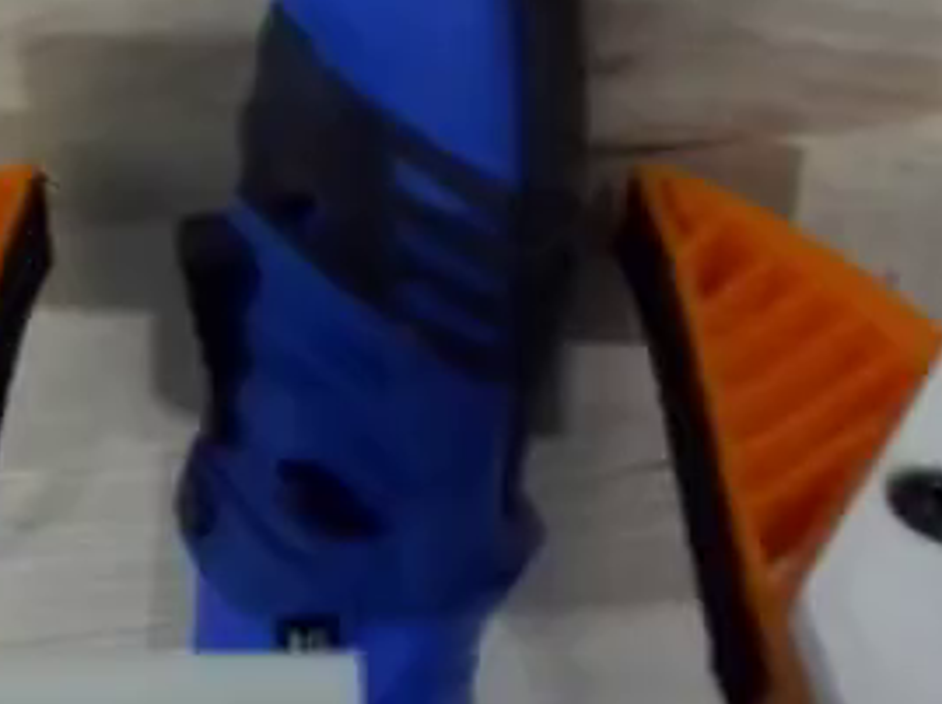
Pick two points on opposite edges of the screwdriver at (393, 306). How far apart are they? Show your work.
Physical size ≈ 5.2 cm
Opposite edges: (192, 284), (560, 326)
Size in pixels = sqrt((560 - 192)^2 + (326 - 284)^2) = 370 px
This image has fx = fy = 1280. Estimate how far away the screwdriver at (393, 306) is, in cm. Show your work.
Distance from the camera = focal length * physical size / size in pixels = 1280 * 5.2 / 370 = 18.0 cm
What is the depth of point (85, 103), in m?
0.205
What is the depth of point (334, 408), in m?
0.177
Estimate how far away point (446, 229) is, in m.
0.165
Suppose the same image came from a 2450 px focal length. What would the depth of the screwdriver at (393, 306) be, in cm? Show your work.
Distance from the camera = focal length * physical size / size in pixels = 2450 * 5.2 / 370 = 34.4 cm
